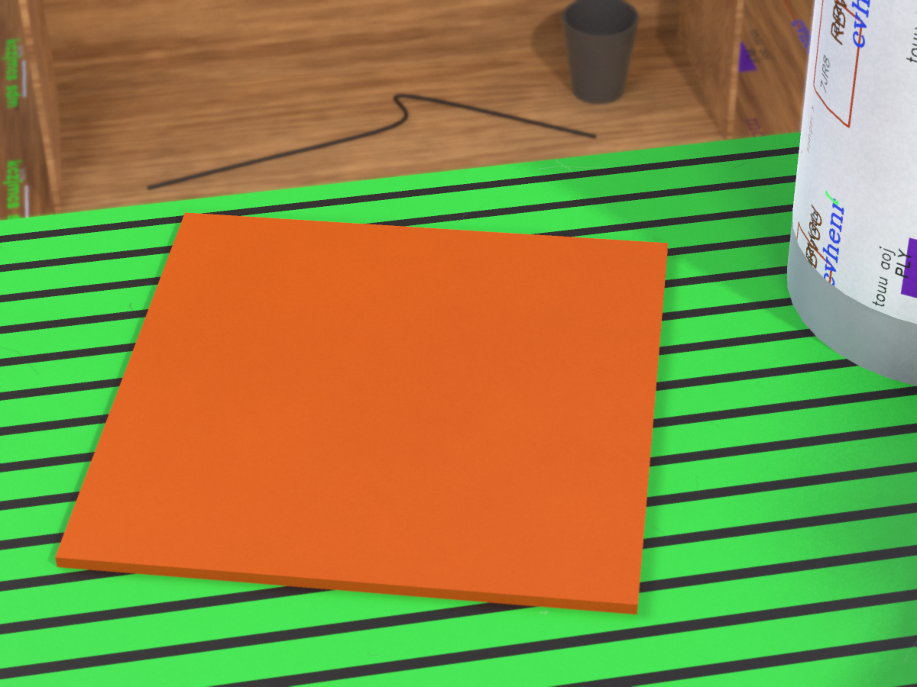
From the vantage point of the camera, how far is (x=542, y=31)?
2.06 meters

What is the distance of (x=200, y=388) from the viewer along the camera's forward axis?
1.339 feet

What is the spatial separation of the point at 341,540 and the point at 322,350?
0.05 meters

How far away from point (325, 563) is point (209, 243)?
0.319 ft

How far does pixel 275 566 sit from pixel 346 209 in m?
0.11

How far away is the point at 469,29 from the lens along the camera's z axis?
2045mm

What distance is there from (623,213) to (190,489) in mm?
120

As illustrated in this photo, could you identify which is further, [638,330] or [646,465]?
[638,330]

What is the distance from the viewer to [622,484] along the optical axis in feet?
1.27

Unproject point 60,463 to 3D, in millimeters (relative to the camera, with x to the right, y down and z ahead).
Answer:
(-74, 22, 396)

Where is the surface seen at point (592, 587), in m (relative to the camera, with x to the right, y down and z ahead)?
(0.023, 0.042, 0.366)

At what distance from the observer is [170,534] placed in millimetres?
378

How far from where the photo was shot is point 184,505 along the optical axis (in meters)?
0.38

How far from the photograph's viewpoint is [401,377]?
1.343 ft

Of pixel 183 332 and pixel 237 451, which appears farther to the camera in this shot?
pixel 183 332

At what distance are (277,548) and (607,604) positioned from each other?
0.06 meters

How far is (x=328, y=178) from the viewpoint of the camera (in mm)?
1913

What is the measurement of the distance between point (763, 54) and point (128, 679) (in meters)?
1.78

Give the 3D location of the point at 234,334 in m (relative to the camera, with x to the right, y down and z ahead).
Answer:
(-0.044, -0.002, 0.420)

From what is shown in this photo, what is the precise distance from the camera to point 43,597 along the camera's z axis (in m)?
0.37
